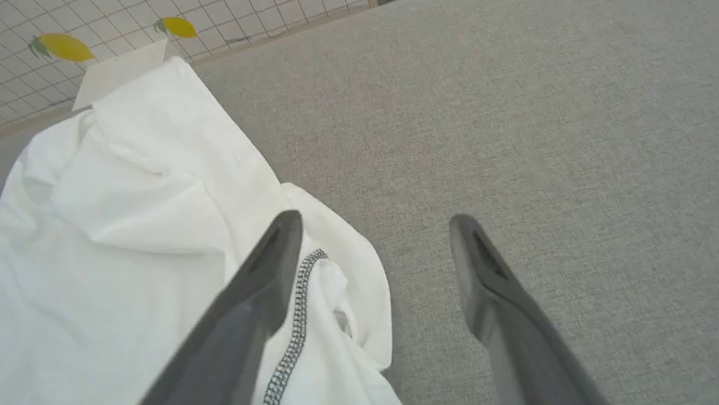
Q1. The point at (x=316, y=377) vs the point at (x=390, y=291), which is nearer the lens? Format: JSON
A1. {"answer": "point at (x=316, y=377)"}

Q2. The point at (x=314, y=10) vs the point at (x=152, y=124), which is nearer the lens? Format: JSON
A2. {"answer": "point at (x=152, y=124)"}

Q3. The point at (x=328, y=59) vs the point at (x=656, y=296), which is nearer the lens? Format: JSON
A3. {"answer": "point at (x=656, y=296)"}

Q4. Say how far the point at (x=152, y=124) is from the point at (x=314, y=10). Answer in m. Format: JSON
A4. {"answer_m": 0.684}

